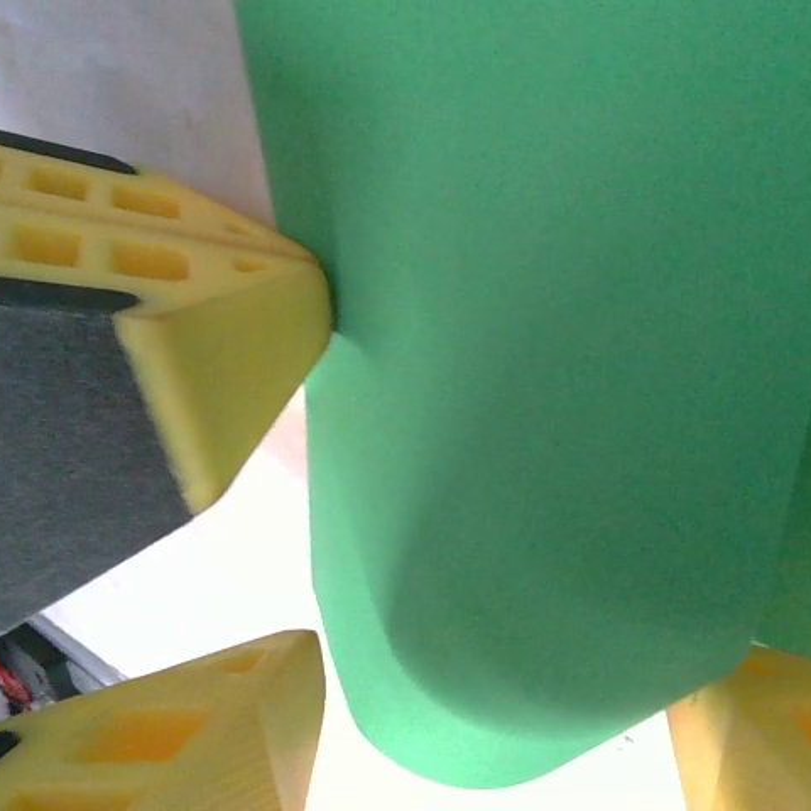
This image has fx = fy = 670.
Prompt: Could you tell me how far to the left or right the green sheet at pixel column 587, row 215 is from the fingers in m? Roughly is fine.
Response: 0.01 metres right

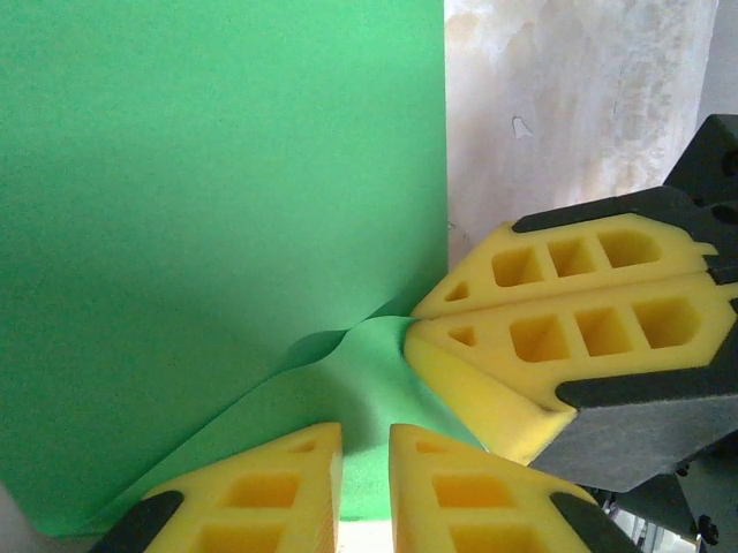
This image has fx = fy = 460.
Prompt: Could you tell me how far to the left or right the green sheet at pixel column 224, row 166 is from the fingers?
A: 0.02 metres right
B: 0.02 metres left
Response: B

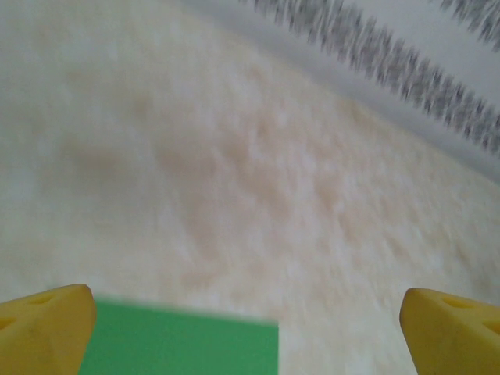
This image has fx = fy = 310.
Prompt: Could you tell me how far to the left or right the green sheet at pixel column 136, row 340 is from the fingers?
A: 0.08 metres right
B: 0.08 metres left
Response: B

